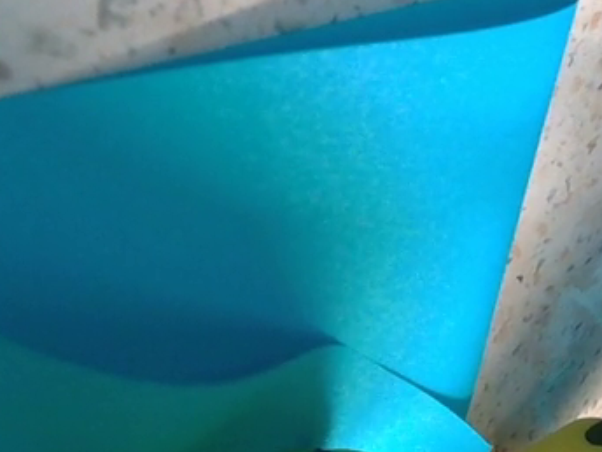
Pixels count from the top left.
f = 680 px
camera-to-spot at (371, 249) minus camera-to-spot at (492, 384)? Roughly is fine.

-46 millimeters

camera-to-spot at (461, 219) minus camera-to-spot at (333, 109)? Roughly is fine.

21 millimeters

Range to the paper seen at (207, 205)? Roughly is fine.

60 millimeters

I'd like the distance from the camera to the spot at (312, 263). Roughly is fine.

72 millimeters

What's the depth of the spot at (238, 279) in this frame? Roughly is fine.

66 millimeters

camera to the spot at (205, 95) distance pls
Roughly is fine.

55 millimeters

